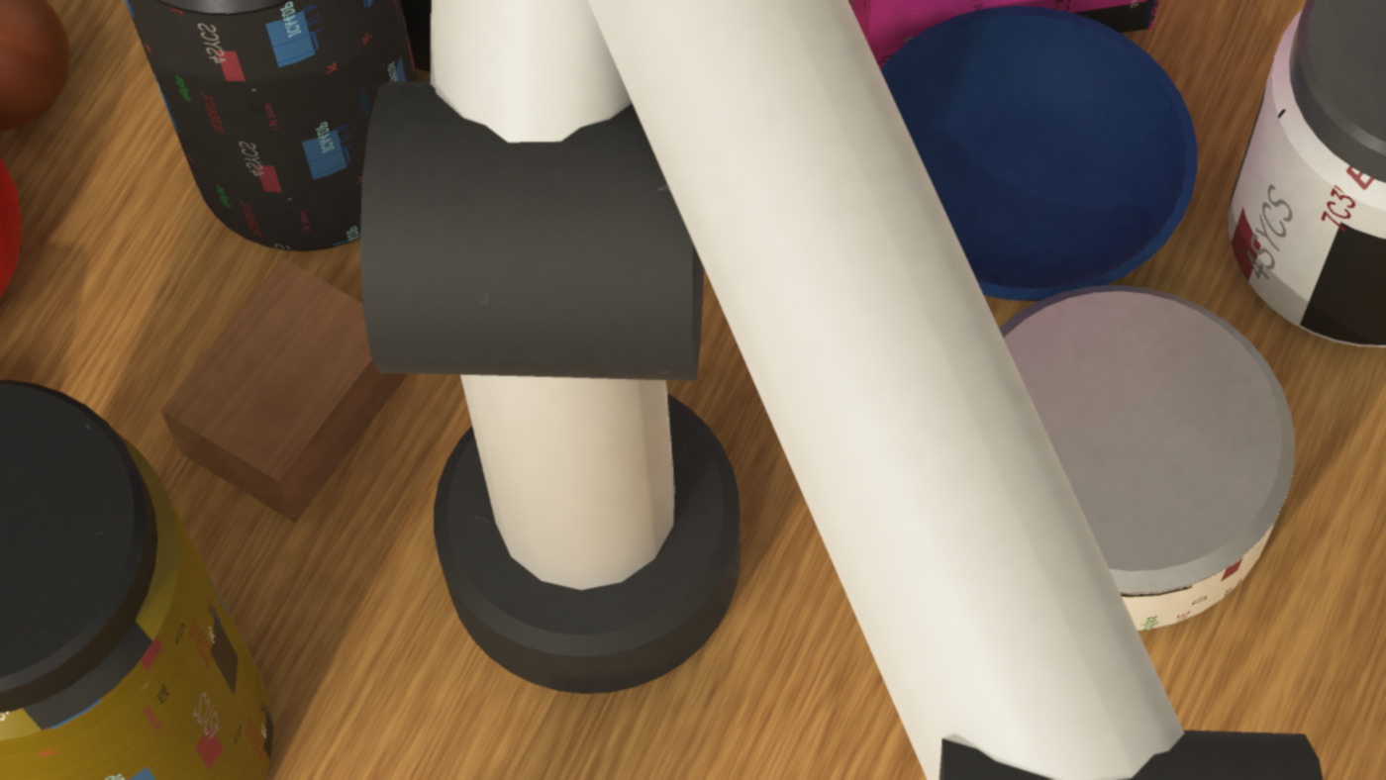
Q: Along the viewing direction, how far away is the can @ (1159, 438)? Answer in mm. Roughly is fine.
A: 640 mm
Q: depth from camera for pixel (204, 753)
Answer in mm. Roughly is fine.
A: 588 mm
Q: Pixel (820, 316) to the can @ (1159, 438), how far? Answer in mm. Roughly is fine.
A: 216 mm
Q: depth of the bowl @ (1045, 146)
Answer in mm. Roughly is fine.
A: 714 mm
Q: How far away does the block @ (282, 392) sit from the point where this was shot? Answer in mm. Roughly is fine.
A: 661 mm
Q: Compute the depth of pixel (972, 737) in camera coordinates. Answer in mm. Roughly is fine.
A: 435 mm
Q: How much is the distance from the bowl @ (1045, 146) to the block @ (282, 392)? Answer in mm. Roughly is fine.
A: 220 mm
